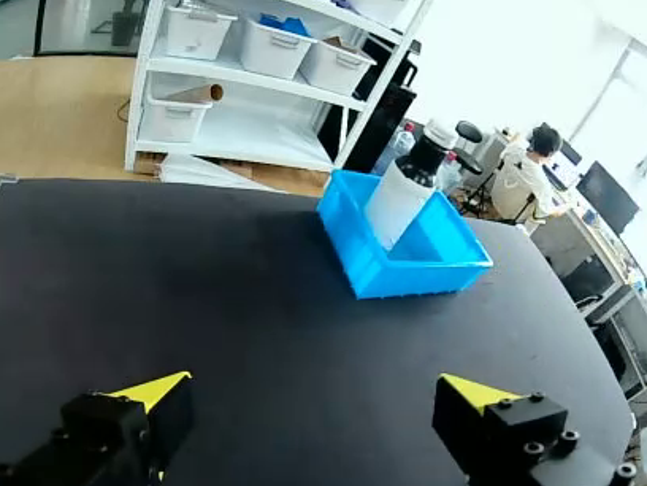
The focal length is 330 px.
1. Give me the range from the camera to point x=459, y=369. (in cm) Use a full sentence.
Point x=459, y=369 sits 39 centimeters from the camera.
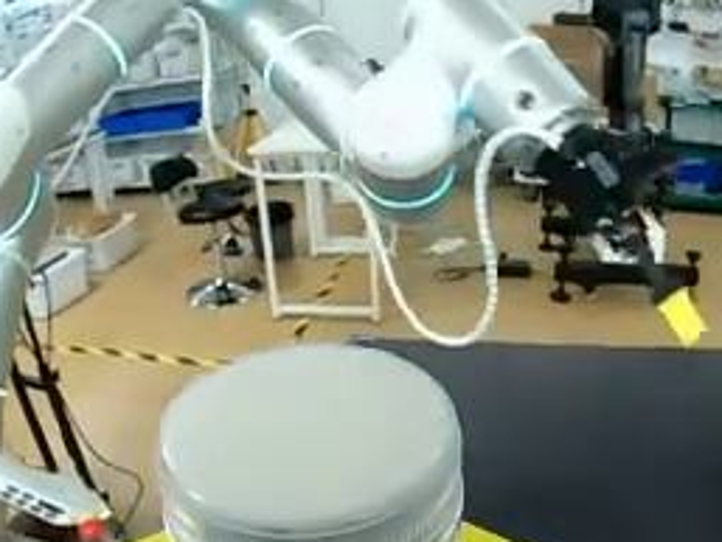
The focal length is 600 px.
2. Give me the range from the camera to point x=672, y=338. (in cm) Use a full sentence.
Point x=672, y=338 sits 214 centimeters from the camera.
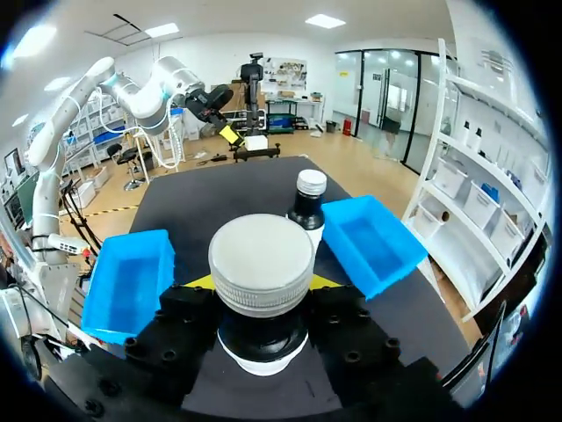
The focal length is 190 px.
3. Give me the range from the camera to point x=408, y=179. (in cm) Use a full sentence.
Point x=408, y=179 sits 235 centimeters from the camera.
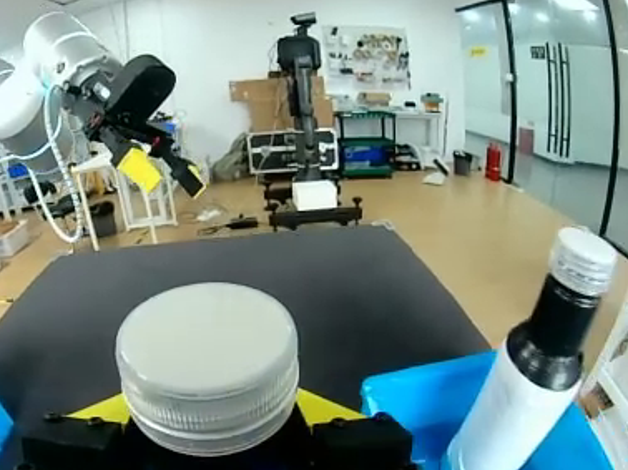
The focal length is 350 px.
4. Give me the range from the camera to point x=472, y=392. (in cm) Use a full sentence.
Point x=472, y=392 sits 26 centimeters from the camera.
